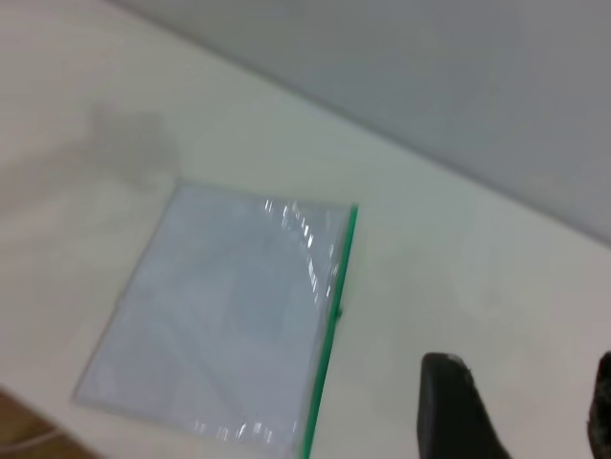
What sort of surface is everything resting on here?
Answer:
A plain, off-white flat surface
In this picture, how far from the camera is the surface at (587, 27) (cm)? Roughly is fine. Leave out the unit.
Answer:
52
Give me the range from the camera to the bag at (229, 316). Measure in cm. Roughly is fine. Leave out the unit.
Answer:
65
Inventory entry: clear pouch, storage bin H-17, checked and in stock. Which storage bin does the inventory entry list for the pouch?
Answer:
The entry lists storage bin H-17.
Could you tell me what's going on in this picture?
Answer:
A flat, clear plastic bag with a green strip along one edge lies on a pale surface. The dark tips of a gripper poke in at the lower right, and a patch of brown shows in the lower left corner.
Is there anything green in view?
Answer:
Yes, there is a green strip in view.
